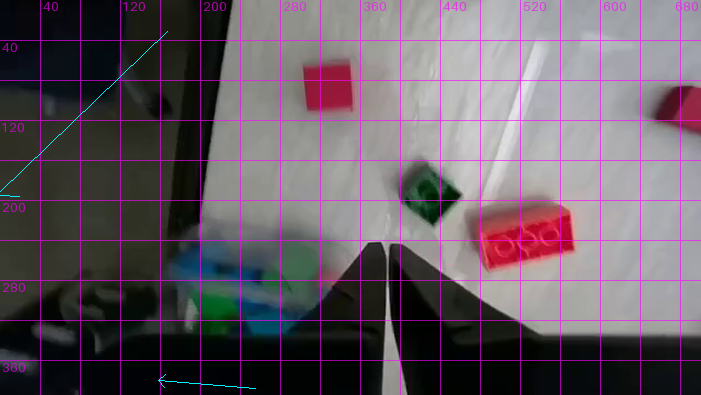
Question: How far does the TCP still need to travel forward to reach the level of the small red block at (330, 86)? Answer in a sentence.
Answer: Looking down the gripper's axis, the fingertips are behind the small red block at (330, 86) by 0.145 m.

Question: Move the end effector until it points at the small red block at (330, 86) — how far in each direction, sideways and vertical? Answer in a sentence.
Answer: Lining up the fingers on the small red block at (330, 86) means moving them 0.024 m to the left and 0.043 m up.

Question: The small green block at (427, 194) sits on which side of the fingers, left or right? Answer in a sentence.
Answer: To grasp the small green block at (427, 194), the jaws have to slide right.

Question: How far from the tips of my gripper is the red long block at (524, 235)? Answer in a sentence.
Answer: Measured from the fingertips, the red long block at (524, 235) is 0.185 m away.

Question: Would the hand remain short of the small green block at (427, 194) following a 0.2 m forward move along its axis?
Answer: No

